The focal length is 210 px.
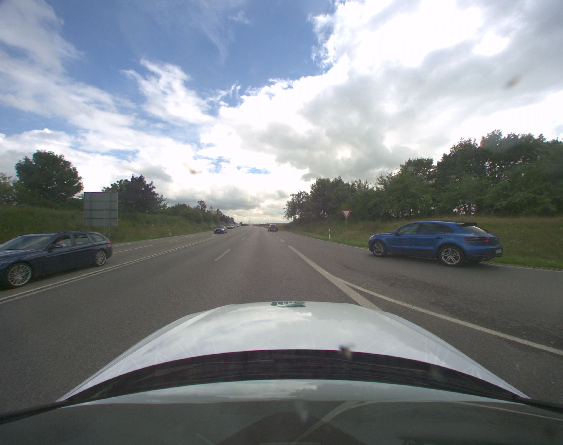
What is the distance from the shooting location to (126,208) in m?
40.7

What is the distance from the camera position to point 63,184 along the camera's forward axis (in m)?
29.6

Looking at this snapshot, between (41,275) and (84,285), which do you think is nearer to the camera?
(84,285)

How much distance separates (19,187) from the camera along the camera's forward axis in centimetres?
2618

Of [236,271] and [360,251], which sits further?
[360,251]

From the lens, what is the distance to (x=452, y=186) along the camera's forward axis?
26875 millimetres

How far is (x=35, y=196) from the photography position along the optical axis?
27.2m

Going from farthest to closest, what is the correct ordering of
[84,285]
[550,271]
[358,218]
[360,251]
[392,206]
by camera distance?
[358,218] > [392,206] > [360,251] > [550,271] > [84,285]

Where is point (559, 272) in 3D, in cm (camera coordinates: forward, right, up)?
(593, 771, -143)

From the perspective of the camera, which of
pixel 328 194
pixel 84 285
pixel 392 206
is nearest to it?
pixel 84 285

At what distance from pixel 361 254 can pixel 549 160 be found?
18.2 metres

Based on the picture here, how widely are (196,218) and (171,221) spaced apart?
17163 mm

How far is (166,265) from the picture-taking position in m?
8.23

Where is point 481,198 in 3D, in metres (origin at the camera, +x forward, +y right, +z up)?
(23.00, 21.35, 2.43)

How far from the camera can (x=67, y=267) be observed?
7087 mm

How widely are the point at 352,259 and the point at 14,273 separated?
34.6ft

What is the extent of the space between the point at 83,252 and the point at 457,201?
3184cm

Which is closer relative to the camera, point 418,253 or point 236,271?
point 236,271

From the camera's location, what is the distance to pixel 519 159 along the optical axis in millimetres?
27087

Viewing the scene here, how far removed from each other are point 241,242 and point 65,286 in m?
12.6

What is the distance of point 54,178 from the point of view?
28.6 m

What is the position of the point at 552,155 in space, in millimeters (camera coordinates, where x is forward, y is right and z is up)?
(16062, 20351, 4934)

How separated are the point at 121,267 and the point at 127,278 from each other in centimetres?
233
